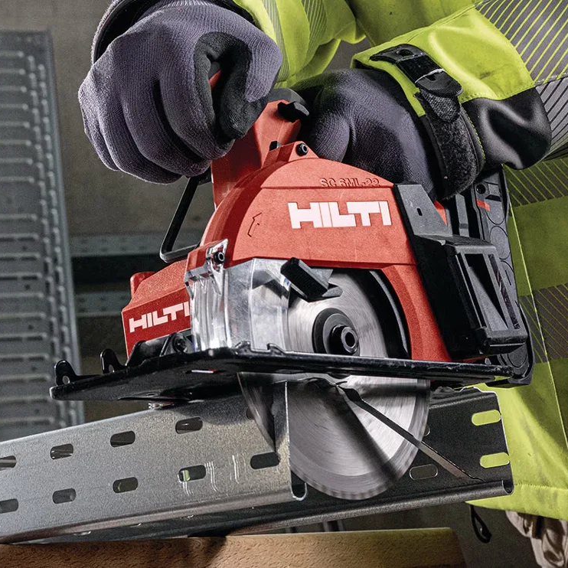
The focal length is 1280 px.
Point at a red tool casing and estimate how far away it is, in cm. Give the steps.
Position in the image: (292, 226)
Edge pixels: (143, 275), (440, 220)
Span in the image = sqrt((440 - 143)**2 + (275 - 220)**2) = 302 px
Physical span ~ 20.0 cm
Depth = focal length * physical span / span in the image = 1280 * 20.0 / 302 = 84.8 cm
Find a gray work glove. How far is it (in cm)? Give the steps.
Position in the image: (367, 125)
Edge pixels: (301, 81), (435, 173)
Span in the image = sqrt((435 - 301)**2 + (173 - 81)**2) = 163 px
Physical span ~ 11.1 cm
Depth = focal length * physical span / span in the image = 1280 * 11.1 / 163 = 87.2 cm
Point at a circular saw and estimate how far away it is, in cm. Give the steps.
Position in the image: (323, 305)
Edge pixels: (60, 366), (517, 301)
Span in the image = sqrt((517 - 60)**2 + (366 - 301)**2) = 462 px
Physical span ~ 30.6 cm
Depth = focal length * physical span / span in the image = 1280 * 30.6 / 462 = 84.8 cm
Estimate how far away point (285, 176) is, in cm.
83.9
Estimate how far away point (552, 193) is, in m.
1.090
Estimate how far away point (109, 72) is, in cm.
87.4
